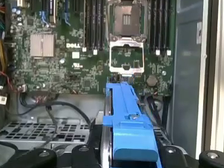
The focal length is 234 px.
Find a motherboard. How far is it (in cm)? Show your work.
Location: (92, 18)
Edges: (10, 10), (174, 12)
Size in the image = sqrt((174 - 10)**2 + (12 - 10)**2) = 164 px
True size ~ 30.9 cm
Distance = focal length * true size / size in the image = 234 * 30.9 / 164 = 44.1 cm
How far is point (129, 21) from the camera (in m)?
0.443
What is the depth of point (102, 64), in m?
0.451
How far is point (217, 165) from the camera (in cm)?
9.5
